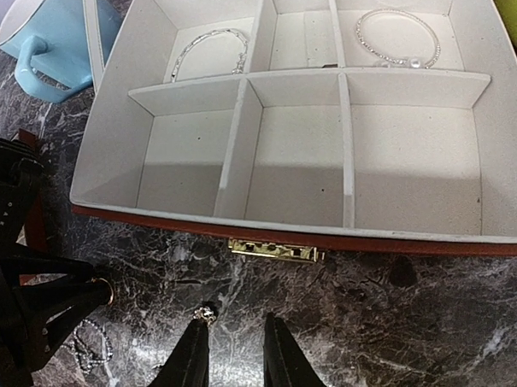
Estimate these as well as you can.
If the blue mug at (43,27) were knocked straight sideways toward the closer of the photo's left and right edges, which edge would it head for, left or right? Answer: Left
If this picture were projected onto a translucent screen, which side would the blue mug at (43,27) be on for someone watching from behind it: left or right? Answer: Right
